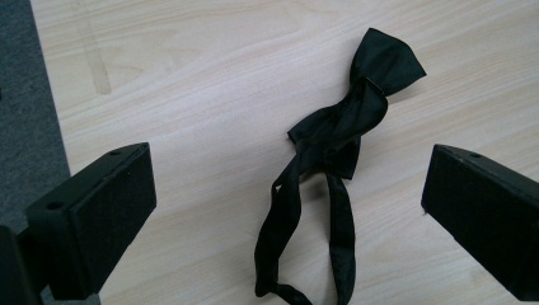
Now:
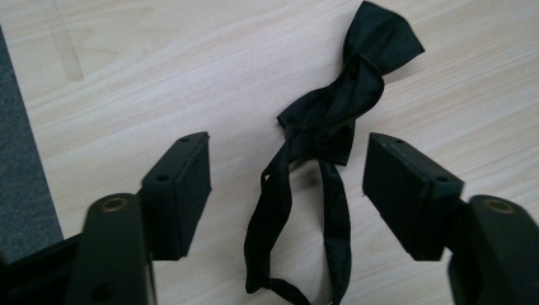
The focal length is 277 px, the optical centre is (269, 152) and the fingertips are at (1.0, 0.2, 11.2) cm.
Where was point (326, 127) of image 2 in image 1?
[333, 143]
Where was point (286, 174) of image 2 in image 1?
[296, 185]
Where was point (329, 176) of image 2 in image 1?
[336, 188]
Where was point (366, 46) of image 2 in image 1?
[372, 69]
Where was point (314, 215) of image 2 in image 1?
[321, 225]
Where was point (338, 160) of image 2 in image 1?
[344, 174]
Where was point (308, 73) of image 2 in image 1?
[317, 92]
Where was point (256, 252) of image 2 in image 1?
[265, 258]
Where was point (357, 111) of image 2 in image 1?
[363, 128]
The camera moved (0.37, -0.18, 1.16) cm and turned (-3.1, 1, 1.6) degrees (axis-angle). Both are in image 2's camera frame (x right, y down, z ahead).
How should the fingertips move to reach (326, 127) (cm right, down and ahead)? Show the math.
Match in image 1: (333, 143)
Lens distortion: small
With the camera's turn undone = (333, 143) rotated by (3.1, -1, -1.6) degrees = (328, 126)
Disparity in x = 328 - 326 = 2 px, too small to triangulate
Estimated depth ≈ 15.5 cm
Right of the camera = (x - centre x) · depth / focal length = (326 - 269) · 15.5 / 277 = 3.2 cm
Down from the camera = (y - centre y) · depth / focal length = (127 - 152) · 15.5 / 277 = -1.4 cm
From the fingertips = (right, down, depth) - fingertips = (3.2, -1.4, 15.5) - (1.0, 0.2, 11.2) = (2.2, -1.6, 4.3) cm
Between the fingers? no
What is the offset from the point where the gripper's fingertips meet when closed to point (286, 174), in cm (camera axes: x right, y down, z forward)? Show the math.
Match in image 1: (296, 185)
Lens distortion: small
With the camera's turn undone = (296, 185) rotated by (3.1, -1, -1.6) degrees = (292, 169)
Disparity in x = 292 - 286 = 6 px, too small to triangulate
Estimated depth ≈ 12.1 cm
Right of the camera = (x - centre x) · depth / focal length = (286 - 269) · 12.1 / 277 = 0.7 cm
Down from the camera = (y - centre y) · depth / focal length = (174 - 152) · 12.1 / 277 = 1.0 cm
From the fingertips = (right, down, depth) - fingertips = (0.7, 1.0, 12.1) - (1.0, 0.2, 11.2) = (-0.3, 0.8, 0.9) cm
Between the fingers? maybe
